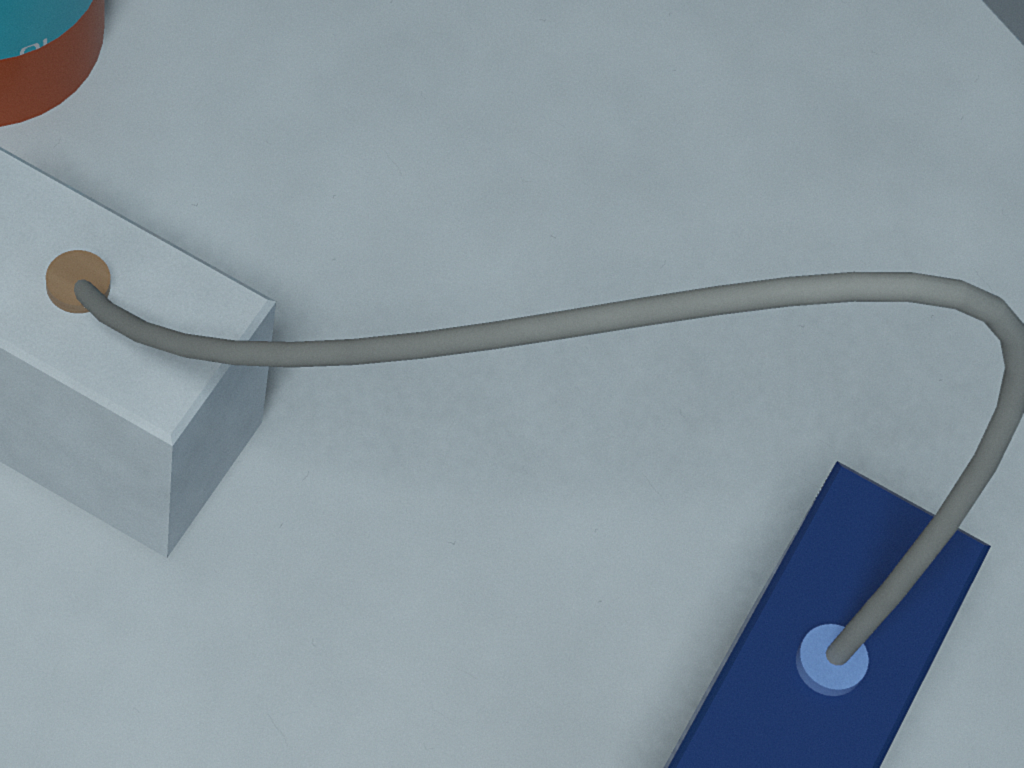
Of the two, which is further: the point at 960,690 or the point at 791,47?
the point at 791,47

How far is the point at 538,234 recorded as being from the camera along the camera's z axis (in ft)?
2.88

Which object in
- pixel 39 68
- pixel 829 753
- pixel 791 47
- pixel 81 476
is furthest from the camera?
pixel 791 47

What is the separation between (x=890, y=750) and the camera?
2.648 feet

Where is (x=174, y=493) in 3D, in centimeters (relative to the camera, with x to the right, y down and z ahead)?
(-10.3, 3.3, 76.4)

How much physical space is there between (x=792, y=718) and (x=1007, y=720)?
0.16 metres

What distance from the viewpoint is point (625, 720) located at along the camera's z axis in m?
0.80

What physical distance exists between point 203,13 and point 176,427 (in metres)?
0.23

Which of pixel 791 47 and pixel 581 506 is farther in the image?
pixel 791 47

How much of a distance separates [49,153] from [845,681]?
34.8 cm

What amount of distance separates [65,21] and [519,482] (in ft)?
0.71

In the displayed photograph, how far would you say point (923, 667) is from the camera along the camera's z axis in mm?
699

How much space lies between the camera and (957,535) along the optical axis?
0.72 m

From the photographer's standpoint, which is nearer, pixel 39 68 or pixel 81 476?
pixel 81 476

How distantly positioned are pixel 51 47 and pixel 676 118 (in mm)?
225

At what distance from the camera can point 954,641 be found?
82.8 centimetres

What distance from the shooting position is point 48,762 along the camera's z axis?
76.6cm

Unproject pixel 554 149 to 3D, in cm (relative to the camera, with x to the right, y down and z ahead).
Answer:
(1.5, -8.4, 89.7)

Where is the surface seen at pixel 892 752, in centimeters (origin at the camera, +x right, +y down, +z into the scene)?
(12.2, 11.8, 80.7)

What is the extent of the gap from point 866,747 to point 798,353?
0.710 feet

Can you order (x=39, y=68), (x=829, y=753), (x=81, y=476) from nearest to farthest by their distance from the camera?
(x=829, y=753), (x=81, y=476), (x=39, y=68)

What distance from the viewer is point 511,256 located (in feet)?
2.87

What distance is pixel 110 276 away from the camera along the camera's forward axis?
29.56 inches
